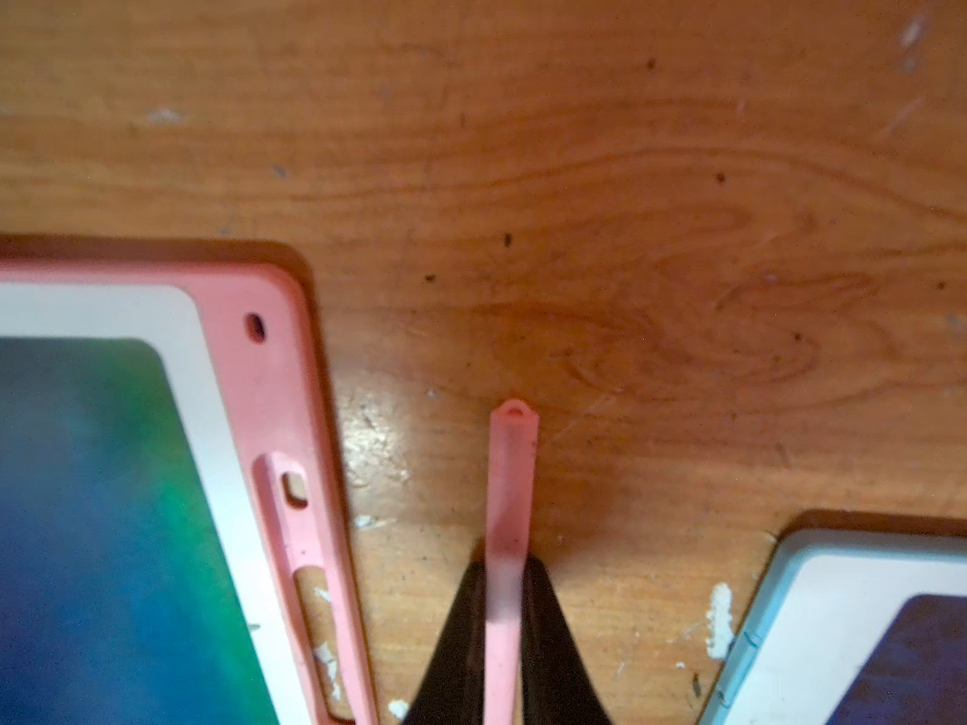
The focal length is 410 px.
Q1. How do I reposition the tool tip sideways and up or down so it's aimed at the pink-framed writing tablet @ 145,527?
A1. Translate 7.8 cm to the left and 1.9 cm up.

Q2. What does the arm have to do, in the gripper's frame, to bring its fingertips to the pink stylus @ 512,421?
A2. Go 0.0 cm to the right, 4.3 cm up and 0.2 cm forward.

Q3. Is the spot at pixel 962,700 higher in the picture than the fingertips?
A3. No.

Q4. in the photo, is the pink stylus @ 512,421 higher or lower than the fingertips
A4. The pink stylus @ 512,421 is higher in the photo.

